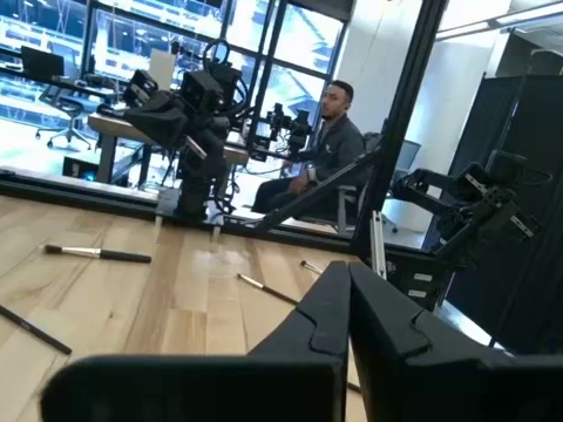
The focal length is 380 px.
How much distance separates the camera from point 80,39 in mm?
3726

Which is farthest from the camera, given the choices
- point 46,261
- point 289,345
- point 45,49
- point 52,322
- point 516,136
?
point 45,49

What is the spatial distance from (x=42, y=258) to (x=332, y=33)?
4.132 meters

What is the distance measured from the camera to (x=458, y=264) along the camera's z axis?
0.865 meters

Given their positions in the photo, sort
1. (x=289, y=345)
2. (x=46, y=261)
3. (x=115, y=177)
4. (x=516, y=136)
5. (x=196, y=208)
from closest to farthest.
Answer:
(x=289, y=345) < (x=46, y=261) < (x=196, y=208) < (x=115, y=177) < (x=516, y=136)

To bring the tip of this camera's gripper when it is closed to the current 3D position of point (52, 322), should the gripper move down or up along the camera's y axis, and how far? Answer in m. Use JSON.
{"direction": "down", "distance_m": 0.092}

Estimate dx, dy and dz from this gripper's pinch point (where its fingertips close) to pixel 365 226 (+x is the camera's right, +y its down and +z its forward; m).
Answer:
(0.160, 0.014, 0.693)

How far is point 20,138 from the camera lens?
3.774 m

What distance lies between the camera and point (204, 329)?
44.3 centimetres

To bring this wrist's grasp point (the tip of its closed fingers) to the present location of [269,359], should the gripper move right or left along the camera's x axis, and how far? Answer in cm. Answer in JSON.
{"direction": "left", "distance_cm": 2.1}

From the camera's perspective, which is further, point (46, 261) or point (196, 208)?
point (196, 208)

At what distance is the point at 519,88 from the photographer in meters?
2.430

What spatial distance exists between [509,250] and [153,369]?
2.733 m

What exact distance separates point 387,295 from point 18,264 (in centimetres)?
53.5

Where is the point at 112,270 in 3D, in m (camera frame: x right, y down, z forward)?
(-0.224, 0.079, 0.523)

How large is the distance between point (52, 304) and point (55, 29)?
4.147 metres

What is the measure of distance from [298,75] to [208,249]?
3.775m

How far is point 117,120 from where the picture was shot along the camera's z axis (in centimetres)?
188.7

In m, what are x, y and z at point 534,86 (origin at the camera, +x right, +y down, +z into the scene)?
(1.637, -0.812, 2.318)

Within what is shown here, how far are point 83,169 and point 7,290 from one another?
2153 millimetres

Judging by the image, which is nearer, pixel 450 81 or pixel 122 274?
pixel 122 274

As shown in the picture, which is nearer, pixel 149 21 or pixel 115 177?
pixel 115 177

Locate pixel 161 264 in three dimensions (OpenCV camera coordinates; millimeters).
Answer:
(-175, 79, 575)

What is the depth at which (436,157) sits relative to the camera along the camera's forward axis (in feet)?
13.299

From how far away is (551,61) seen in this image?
3.924 meters

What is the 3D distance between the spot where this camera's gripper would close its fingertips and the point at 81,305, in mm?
413

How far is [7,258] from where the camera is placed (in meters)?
0.494
